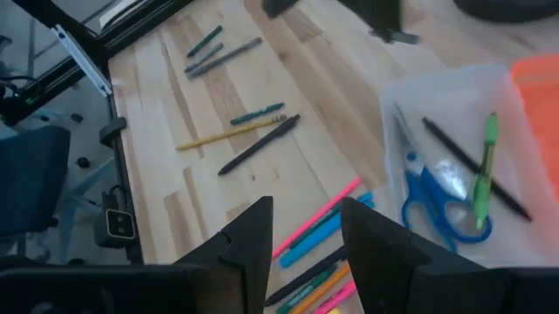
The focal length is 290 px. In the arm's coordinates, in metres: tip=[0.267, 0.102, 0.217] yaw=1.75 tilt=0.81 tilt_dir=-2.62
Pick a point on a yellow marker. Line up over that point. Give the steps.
Yellow marker: at (239, 130)
Where the gripper would land: (359, 252)
Offset right in the picture ≈ -0.158 m
Offset up in the picture ≈ 0.179 m
Picture right, in the arm's axes = (cos(yaw), sin(yaw)) = (cos(1.75), sin(1.75)) = (-0.178, 0.984)
Picture up, in the arm's axes = (-sin(yaw), cos(yaw)) = (-0.984, -0.178)
Move = offset right × picture right + offset up × picture up = -0.158 × (-0.178, 0.984) + 0.179 × (-0.984, -0.178) = (-0.148, -0.187) m
New position = tip + move = (0.267, 0.102) + (-0.148, -0.187) = (0.119, -0.085) m
Length of the move = √((-0.148)² + (-0.187)²) = 0.238 m
Lined up before the move (within 0.02 m)? 0.238 ≥ 0.02, so no
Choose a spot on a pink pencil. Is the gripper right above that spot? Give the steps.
Pink pencil: at (355, 181)
Where the gripper would land: (359, 252)
Offset right in the picture ≈ 0.004 m
Offset up in the picture ≈ 0.082 m
Picture right, in the arm's axes = (cos(yaw), sin(yaw)) = (cos(1.75), sin(1.75)) = (-0.178, 0.984)
Picture up, in the arm's axes = (-sin(yaw), cos(yaw)) = (-0.984, -0.178)
Move = offset right × picture right + offset up × picture up = 0.004 × (-0.178, 0.984) + 0.082 × (-0.984, -0.178) = (-0.081, -0.011) m
New position = tip + move = (0.267, 0.102) + (-0.081, -0.011) = (0.186, 0.091) m
Length of the move = √((-0.081)² + (-0.011)²) = 0.082 m
Lined up (within 0.02 m)? 0.082 ≥ 0.02, so no
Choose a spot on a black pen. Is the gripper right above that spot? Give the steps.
Black pen: at (290, 123)
Where the gripper would land: (359, 252)
Offset right in the picture ≈ -0.078 m
Offset up in the picture ≈ 0.176 m
Picture right, in the arm's axes = (cos(yaw), sin(yaw)) = (cos(1.75), sin(1.75)) = (-0.178, 0.984)
Picture up, in the arm's axes = (-sin(yaw), cos(yaw)) = (-0.984, -0.178)
Move = offset right × picture right + offset up × picture up = -0.078 × (-0.178, 0.984) + 0.176 × (-0.984, -0.178) = (-0.159, -0.108) m
New position = tip + move = (0.267, 0.102) + (-0.159, -0.108) = (0.108, -0.006) m
Length of the move = √((-0.159)² + (-0.108)²) = 0.192 m
Lined up (within 0.02 m)? 0.192 ≥ 0.02, so no
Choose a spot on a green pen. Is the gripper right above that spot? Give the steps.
Green pen: at (482, 186)
Where the gripper would land: (359, 252)
Offset right in the picture ≈ 0.127 m
Offset up in the picture ≈ 0.059 m
Picture right, in the arm's axes = (cos(yaw), sin(yaw)) = (cos(1.75), sin(1.75)) = (-0.178, 0.984)
Picture up, in the arm's axes = (-sin(yaw), cos(yaw)) = (-0.984, -0.178)
Move = offset right × picture right + offset up × picture up = 0.127 × (-0.178, 0.984) + 0.059 × (-0.984, -0.178) = (-0.081, 0.114) m
New position = tip + move = (0.267, 0.102) + (-0.081, 0.114) = (0.186, 0.216) m
Length of the move = √((-0.081)² + 0.114²) = 0.140 m
Lined up (within 0.02 m)? 0.140 ≥ 0.02, so no
